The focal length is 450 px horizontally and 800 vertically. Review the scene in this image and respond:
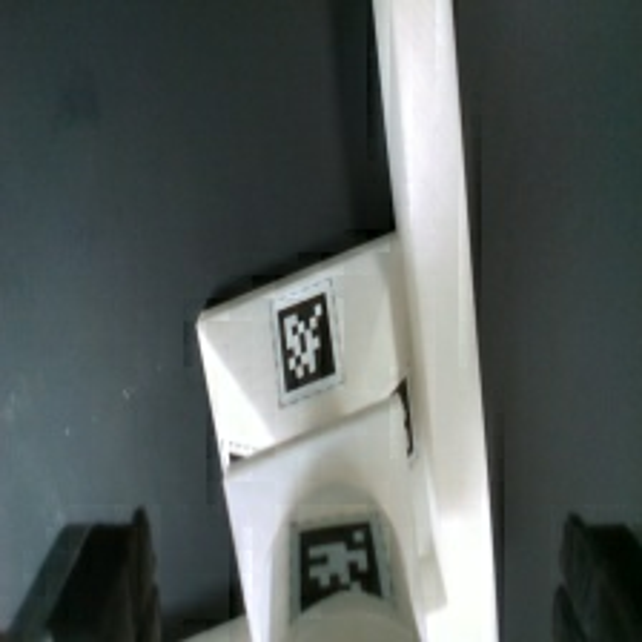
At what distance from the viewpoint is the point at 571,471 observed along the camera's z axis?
218 millimetres

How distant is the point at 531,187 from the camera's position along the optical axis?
194 mm

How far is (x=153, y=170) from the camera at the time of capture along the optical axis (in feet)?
0.593

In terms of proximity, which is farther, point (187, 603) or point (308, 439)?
point (187, 603)

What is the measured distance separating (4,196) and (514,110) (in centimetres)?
20.6

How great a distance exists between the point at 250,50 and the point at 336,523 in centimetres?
10.8

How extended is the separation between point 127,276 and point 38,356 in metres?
0.042

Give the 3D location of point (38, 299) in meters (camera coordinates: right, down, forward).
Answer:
(-0.117, -0.004, 0.185)

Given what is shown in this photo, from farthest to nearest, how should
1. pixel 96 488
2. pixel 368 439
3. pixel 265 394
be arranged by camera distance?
pixel 96 488, pixel 265 394, pixel 368 439

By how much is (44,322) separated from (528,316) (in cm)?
20.7

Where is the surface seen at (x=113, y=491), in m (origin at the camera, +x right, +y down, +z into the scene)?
(-0.094, 0.044, 0.201)

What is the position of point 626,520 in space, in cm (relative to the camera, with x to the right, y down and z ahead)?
(14.9, 5.7, 22.5)

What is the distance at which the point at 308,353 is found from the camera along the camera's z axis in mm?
176

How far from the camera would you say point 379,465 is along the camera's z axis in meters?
0.138

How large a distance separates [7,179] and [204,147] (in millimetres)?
77

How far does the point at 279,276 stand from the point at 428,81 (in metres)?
0.075

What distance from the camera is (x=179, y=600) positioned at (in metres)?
0.212

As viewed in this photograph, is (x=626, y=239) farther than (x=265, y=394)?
Yes

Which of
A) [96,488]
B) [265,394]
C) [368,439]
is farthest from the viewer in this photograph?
[96,488]

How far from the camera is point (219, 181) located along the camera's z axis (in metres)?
0.183

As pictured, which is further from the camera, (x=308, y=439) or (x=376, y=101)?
(x=376, y=101)

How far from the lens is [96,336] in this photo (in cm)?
18.9

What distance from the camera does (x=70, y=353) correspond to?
19.0cm
